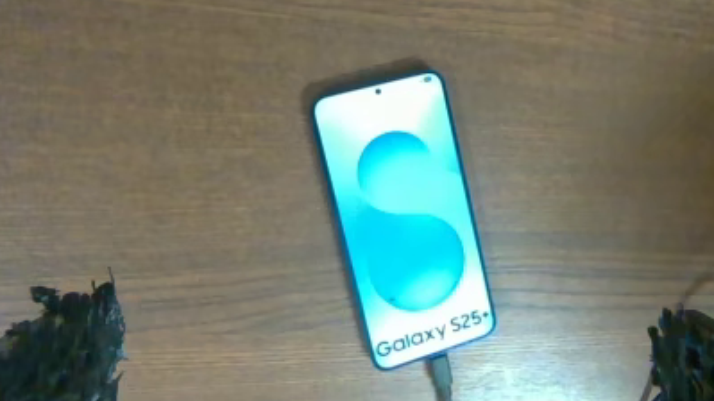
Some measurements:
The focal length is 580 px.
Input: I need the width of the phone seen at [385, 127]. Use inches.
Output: 2.9 in.
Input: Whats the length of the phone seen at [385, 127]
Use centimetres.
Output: 15.6 cm.
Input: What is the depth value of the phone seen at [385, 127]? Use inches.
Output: 12.4 in.
